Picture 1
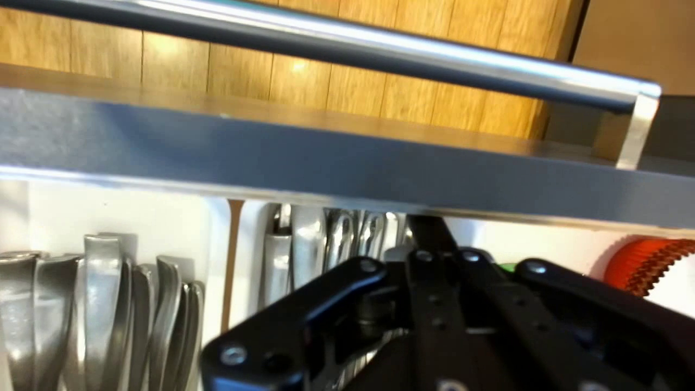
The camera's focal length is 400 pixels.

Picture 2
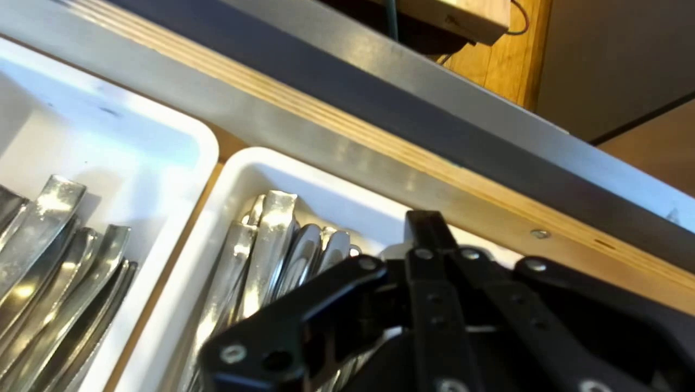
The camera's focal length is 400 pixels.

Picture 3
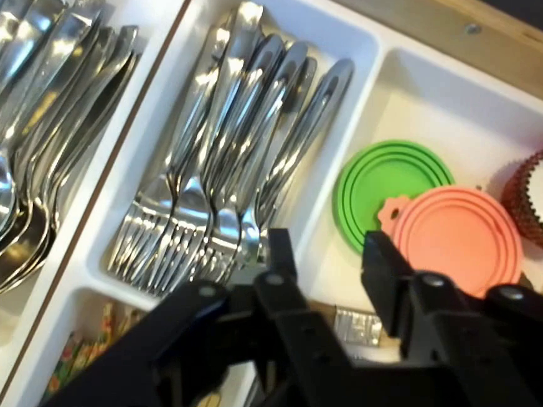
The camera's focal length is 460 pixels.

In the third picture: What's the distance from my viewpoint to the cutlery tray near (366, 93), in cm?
30.6 cm
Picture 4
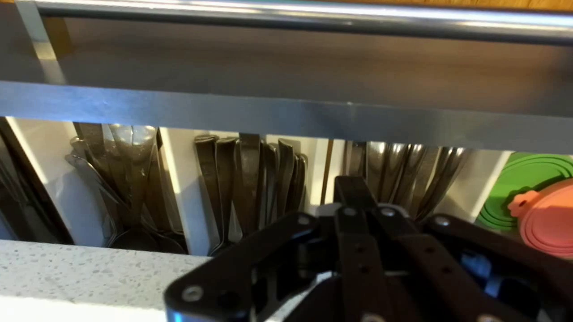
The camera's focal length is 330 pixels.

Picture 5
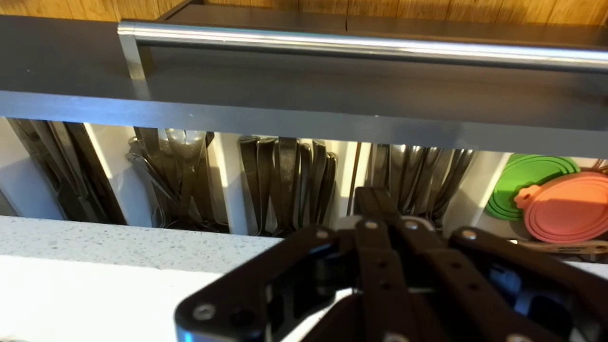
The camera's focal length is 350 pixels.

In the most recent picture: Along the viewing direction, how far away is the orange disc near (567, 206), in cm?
35.7 cm
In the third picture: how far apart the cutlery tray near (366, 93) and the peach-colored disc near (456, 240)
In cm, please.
11.8 cm
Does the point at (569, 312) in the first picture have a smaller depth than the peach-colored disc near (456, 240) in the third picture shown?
Yes
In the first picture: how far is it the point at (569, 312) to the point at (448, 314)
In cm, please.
4.1 cm
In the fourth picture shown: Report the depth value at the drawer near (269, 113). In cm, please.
15.5 cm
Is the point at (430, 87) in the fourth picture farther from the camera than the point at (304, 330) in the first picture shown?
Yes
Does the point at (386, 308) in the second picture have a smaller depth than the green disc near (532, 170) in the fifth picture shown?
Yes
